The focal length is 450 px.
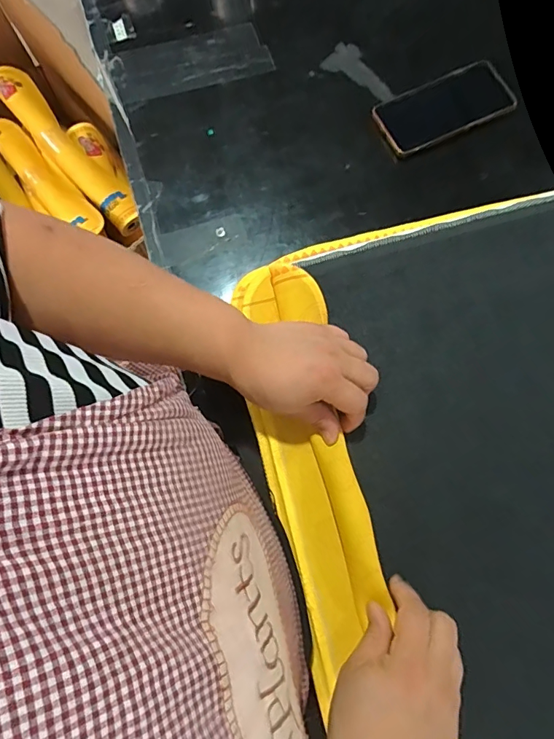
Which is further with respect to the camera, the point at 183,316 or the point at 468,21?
the point at 468,21

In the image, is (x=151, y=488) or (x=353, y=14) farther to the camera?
(x=353, y=14)

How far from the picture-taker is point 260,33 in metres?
0.596

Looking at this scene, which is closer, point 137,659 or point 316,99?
point 137,659

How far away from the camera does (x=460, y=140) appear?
1.821ft

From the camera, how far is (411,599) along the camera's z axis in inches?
13.76

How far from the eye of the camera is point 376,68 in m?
0.599

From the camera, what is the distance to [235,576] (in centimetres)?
23.2

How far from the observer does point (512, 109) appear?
554mm

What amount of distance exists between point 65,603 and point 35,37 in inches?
52.42

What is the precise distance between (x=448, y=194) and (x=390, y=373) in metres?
0.253

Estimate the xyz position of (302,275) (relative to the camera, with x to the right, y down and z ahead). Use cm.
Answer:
(2.4, -9.0, 43.1)

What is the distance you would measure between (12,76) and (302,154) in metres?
0.947

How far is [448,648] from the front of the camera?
333 millimetres

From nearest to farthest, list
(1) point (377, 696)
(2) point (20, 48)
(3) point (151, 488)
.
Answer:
1. (3) point (151, 488)
2. (1) point (377, 696)
3. (2) point (20, 48)

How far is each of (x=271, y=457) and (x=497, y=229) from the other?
333mm

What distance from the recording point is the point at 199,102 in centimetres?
57.9

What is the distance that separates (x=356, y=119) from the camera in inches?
22.10

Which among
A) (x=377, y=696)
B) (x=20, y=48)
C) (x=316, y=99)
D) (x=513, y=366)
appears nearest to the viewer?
(x=377, y=696)

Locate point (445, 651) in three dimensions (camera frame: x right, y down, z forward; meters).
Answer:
(0.123, 0.207, 0.329)

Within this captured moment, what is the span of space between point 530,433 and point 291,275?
0.901ft

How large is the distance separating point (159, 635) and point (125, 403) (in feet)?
0.317

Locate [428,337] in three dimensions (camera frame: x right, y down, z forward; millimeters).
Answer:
(151, -32, 447)
